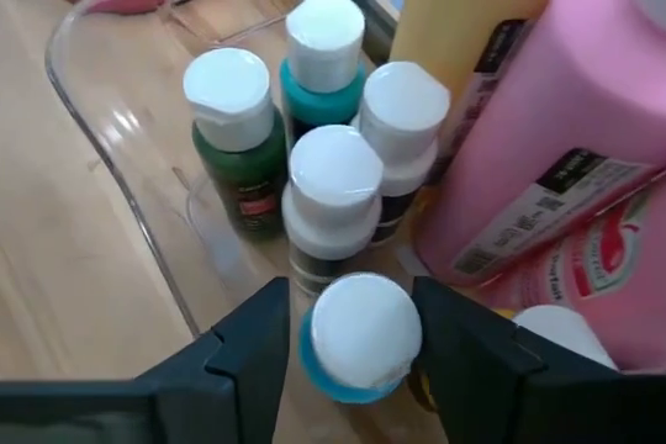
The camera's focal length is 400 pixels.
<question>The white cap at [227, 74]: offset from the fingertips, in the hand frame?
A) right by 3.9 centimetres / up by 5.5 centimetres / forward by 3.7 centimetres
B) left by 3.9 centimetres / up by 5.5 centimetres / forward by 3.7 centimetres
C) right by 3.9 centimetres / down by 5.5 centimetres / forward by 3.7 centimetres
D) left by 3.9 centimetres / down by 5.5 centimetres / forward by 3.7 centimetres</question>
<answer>B)</answer>
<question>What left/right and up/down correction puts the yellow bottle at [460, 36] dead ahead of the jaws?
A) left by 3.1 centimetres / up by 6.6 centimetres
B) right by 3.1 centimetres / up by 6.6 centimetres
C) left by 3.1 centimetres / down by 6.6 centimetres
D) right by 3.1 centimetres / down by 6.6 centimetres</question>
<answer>B)</answer>
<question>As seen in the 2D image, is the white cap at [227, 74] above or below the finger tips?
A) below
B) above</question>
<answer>B)</answer>
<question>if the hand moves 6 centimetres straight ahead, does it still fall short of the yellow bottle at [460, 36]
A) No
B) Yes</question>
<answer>A)</answer>
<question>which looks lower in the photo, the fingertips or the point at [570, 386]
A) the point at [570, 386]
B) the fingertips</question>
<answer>A)</answer>
